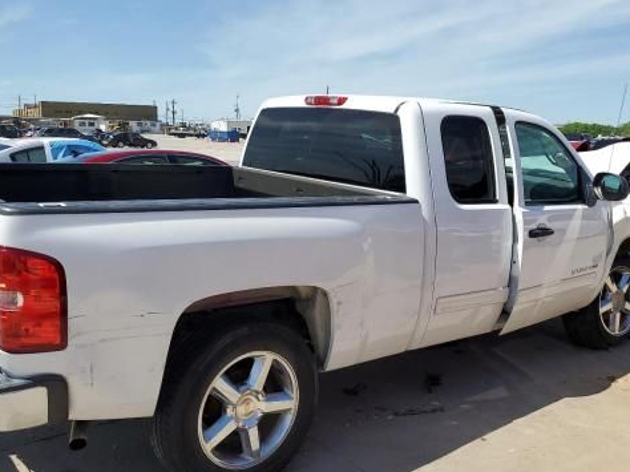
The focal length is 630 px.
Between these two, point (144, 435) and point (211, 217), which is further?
point (144, 435)

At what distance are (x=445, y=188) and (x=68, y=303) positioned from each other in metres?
2.21

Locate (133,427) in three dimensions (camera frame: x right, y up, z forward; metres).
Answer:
(-1.08, -1.14, 3.67)

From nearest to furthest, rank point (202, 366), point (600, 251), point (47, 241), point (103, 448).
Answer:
point (47, 241), point (202, 366), point (103, 448), point (600, 251)

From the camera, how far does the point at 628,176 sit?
34.2 ft

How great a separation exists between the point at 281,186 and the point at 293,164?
0.25m

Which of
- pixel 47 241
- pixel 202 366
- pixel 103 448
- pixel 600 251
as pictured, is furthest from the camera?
pixel 600 251

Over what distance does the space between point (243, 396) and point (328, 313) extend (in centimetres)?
59

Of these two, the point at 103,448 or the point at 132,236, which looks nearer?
the point at 132,236

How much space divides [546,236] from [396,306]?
4.75 ft

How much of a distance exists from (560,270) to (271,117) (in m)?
2.34

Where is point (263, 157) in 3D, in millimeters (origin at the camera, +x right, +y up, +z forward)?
(-391, 595, 4774)

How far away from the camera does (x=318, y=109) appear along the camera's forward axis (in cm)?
430

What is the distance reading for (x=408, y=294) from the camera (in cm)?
343

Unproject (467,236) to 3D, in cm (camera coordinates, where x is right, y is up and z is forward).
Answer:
(89, 0, 371)

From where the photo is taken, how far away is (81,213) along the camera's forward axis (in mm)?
2366

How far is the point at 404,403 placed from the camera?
165 inches

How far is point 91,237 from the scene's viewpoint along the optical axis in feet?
7.73

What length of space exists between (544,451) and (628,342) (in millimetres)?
2465

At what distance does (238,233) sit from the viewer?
2.72 meters

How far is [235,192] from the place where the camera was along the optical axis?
5.00m

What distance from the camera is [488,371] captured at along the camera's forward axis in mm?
4821

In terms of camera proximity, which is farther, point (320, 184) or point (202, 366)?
point (320, 184)
